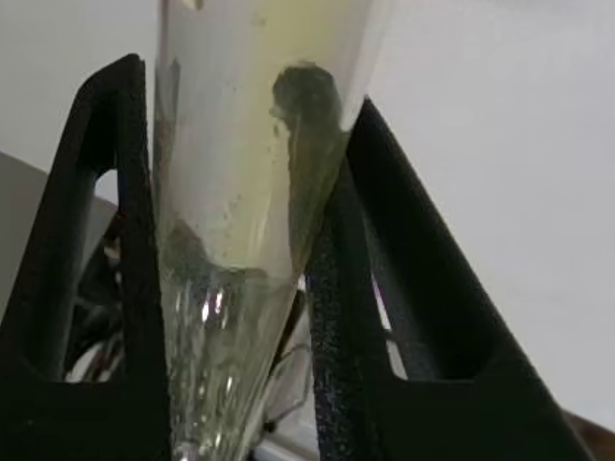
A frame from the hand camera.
Input: Is the spot at (x=532, y=267) further away from the camera than the spot at (x=424, y=137)?
Output: yep
Input: Report the depth value at the spot at (x=35, y=27). Report lengths in cm. Tell me briefly.
Output: The spot at (x=35, y=27) has a depth from the camera of 33.6 cm.
Input: Find the distance between the spot at (x=380, y=427) and the camera. Report lengths in cm. Tell me briefly.
Output: Seen from the camera, the spot at (x=380, y=427) lies at a depth of 8.1 cm.
